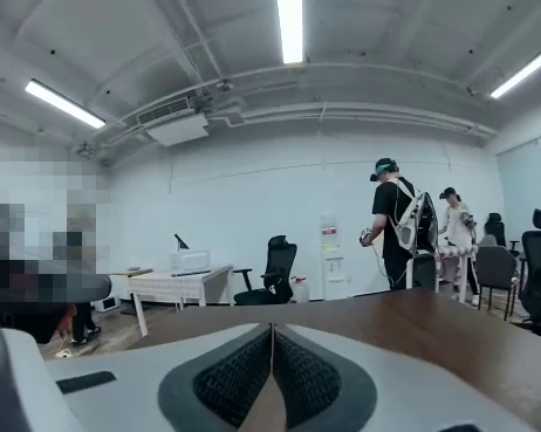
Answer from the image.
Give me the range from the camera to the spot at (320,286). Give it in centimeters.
237.2 cm

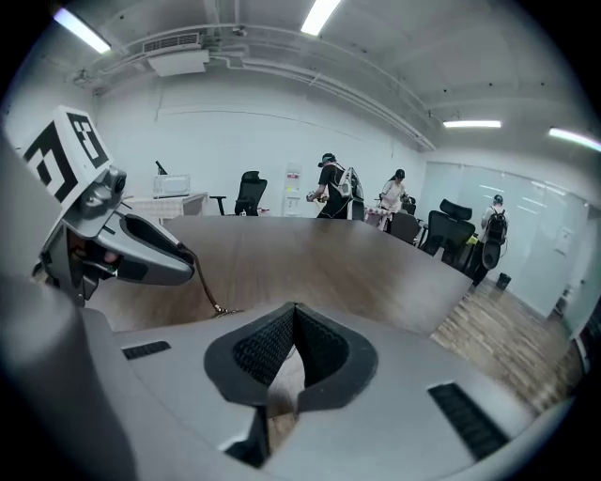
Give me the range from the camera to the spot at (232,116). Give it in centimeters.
179.9 cm

